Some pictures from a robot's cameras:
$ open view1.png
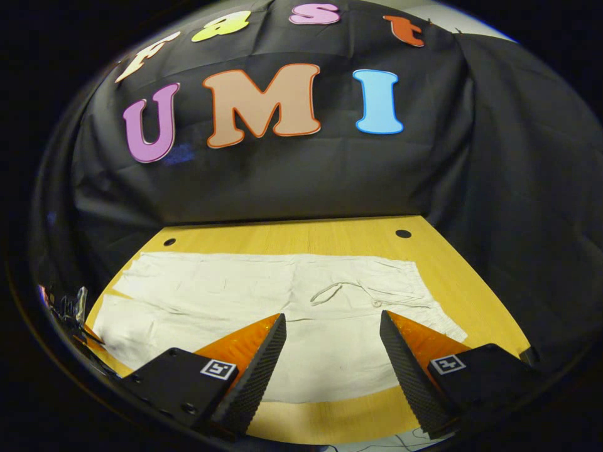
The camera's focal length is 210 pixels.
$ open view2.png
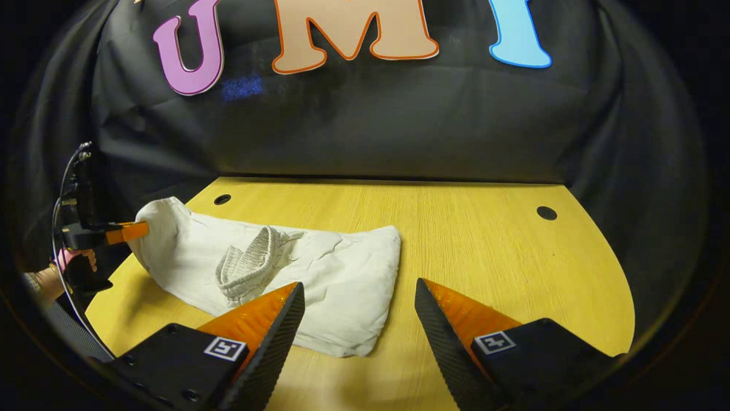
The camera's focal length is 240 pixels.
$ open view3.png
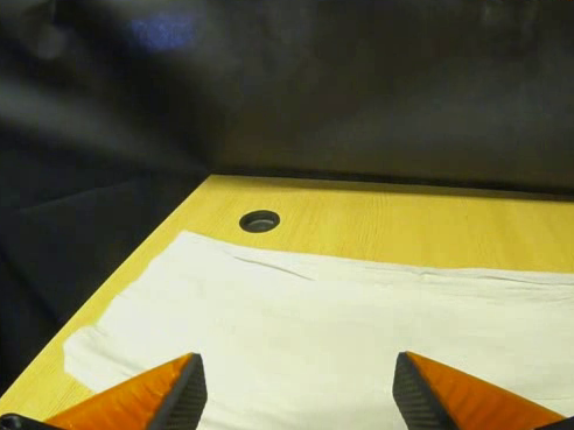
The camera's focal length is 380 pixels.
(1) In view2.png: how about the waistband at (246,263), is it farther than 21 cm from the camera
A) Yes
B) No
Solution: A
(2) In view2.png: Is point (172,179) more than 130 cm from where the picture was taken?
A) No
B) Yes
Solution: A
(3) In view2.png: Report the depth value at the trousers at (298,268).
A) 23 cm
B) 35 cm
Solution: B
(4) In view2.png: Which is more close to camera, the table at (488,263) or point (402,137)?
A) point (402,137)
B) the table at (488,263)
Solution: B
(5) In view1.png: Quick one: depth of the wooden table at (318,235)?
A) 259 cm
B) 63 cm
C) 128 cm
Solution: B
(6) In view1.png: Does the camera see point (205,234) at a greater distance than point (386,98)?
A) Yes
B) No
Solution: A
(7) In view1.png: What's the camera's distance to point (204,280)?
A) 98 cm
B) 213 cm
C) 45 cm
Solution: C
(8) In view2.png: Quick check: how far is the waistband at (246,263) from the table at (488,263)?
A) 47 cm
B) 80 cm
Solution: A
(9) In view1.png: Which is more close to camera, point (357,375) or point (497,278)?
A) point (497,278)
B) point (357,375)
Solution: B
